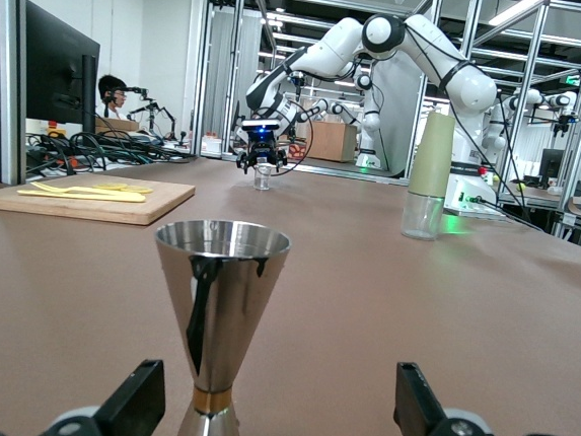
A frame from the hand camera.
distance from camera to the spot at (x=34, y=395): 212 millimeters
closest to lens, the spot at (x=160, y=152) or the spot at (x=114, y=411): The spot at (x=114, y=411)
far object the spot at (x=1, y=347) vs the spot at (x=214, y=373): The spot at (x=1, y=347)
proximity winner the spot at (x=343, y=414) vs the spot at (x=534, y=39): The spot at (x=343, y=414)
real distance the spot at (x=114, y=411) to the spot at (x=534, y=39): 2798 millimeters
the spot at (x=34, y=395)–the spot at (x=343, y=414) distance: 168 millimeters
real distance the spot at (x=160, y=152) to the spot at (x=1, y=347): 1526 millimeters
